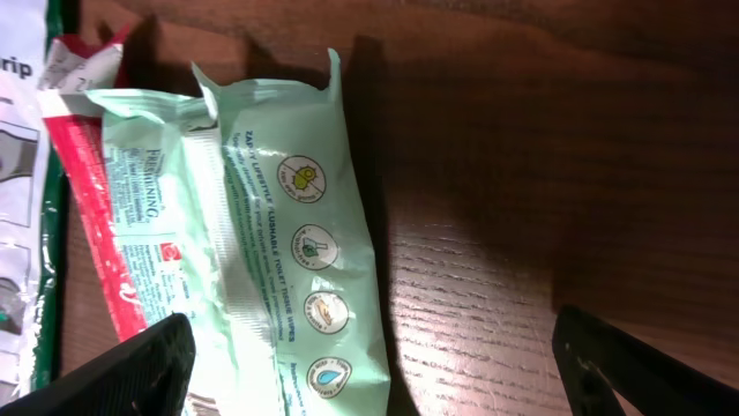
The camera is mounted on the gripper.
**Left or right of the claw is the packet at (83, 65)? Reply in plain English.**
Left, as far as I can tell.

**The distance from the gripper fingertips to the mint-green wipes pack is what, in meters? Reply in plain English.**
It measures 0.04 meters.

**Please tell me the depth of the packet at (83, 65) as seen from the camera. Answer in meters. Reply in plain English.**
About 0.11 meters.

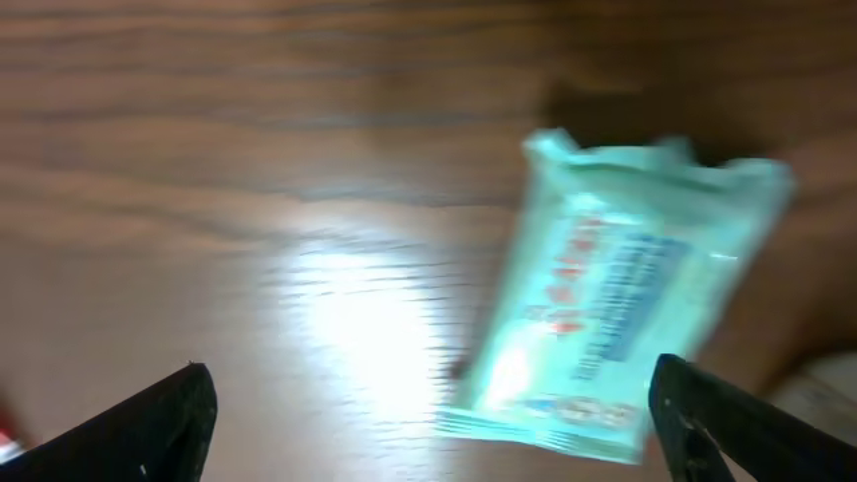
**Left or right of the claw is the pale teal packet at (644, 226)? Reply in plain English.**
Right, as far as I can tell.

**Please tell me the depth of the pale teal packet as seen from the camera. Answer in meters. Reply in plain English.**
About 0.14 meters.

